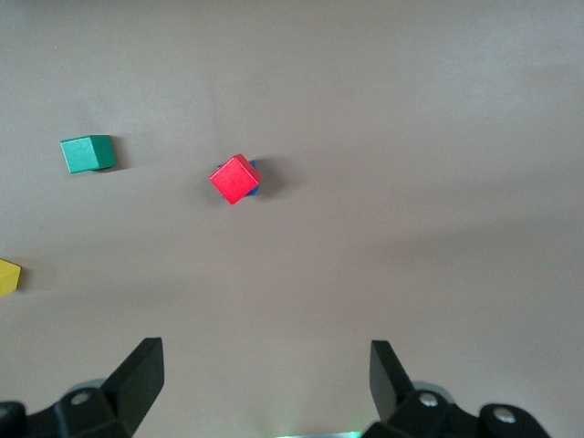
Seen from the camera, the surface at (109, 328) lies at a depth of 63.4 cm.
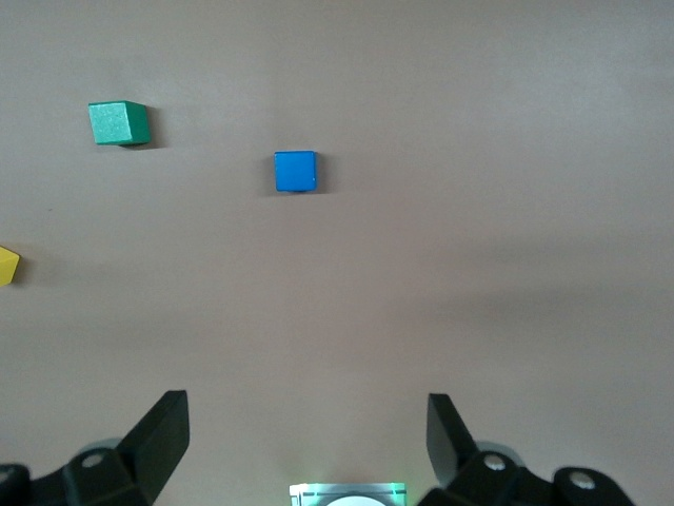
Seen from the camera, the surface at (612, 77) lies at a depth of 52.2 cm.
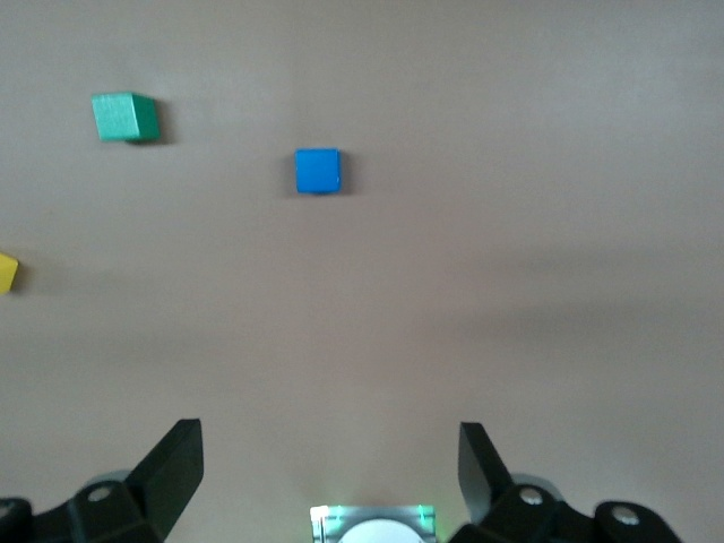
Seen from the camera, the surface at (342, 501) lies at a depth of 66.6 cm.
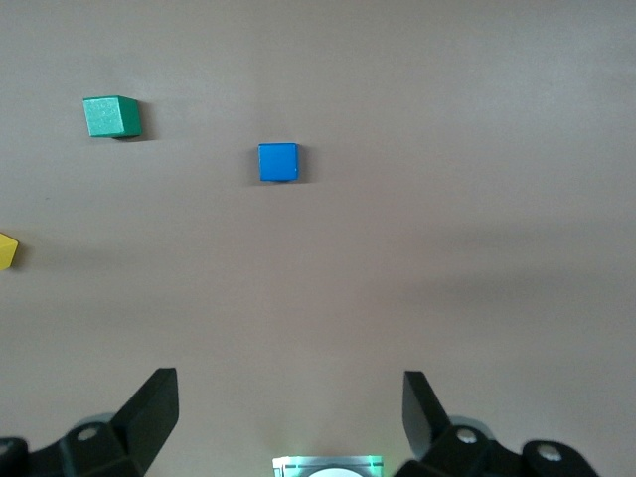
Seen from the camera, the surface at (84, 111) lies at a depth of 54.3 cm.
